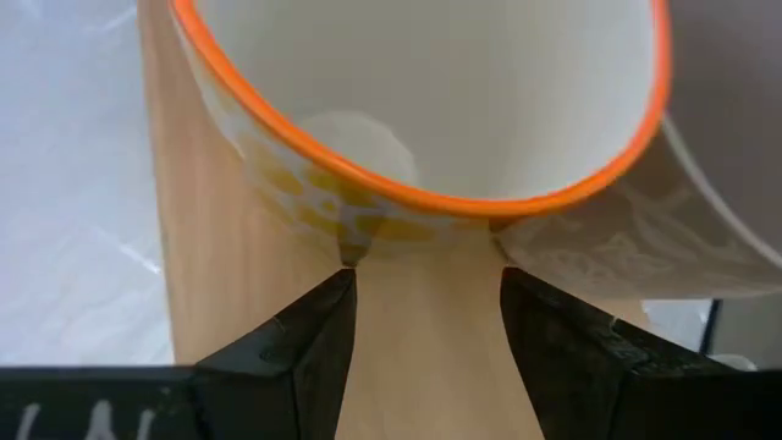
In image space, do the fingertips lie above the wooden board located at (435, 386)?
yes

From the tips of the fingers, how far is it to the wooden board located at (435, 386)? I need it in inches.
2.5 inches

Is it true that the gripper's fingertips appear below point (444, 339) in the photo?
no

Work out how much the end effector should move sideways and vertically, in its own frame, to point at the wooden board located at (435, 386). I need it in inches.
0.2 inches right; 2.2 inches down

